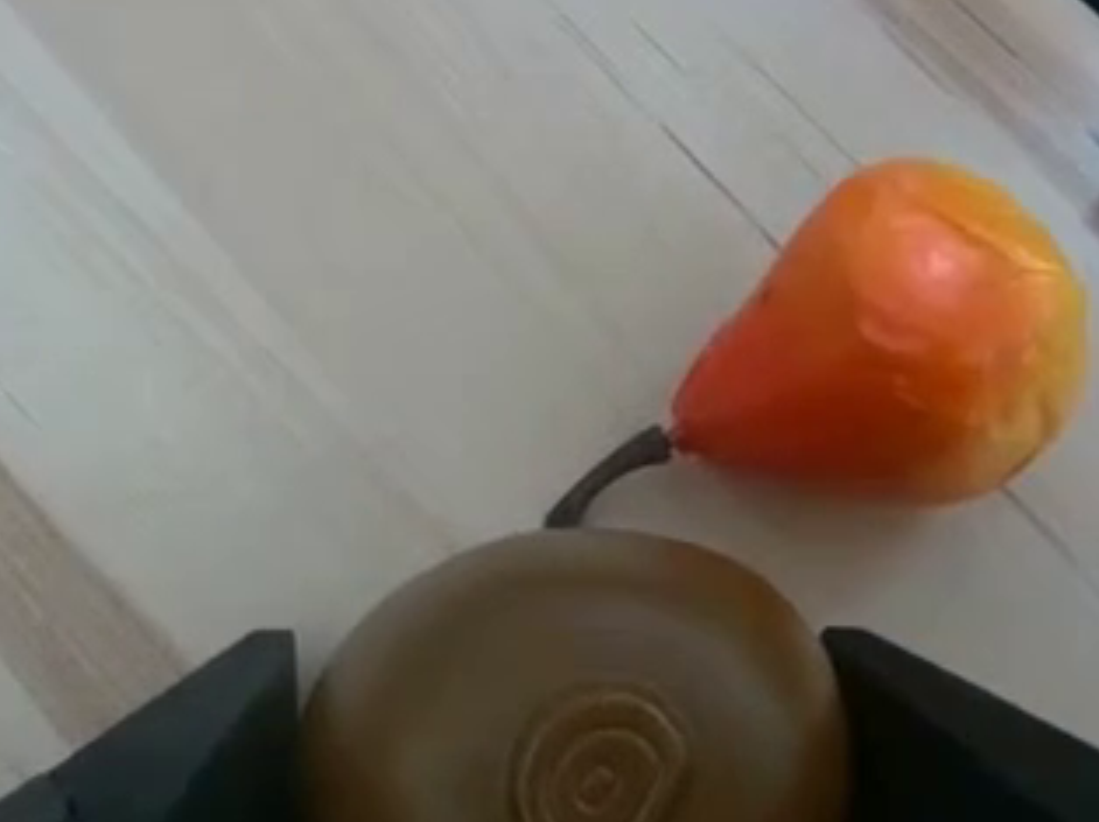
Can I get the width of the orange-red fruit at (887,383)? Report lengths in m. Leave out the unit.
0.028
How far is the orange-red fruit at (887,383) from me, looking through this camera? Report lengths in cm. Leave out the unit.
9.5
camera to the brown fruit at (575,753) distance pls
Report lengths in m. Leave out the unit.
0.085
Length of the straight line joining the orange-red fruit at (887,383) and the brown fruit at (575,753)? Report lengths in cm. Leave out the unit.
4.1
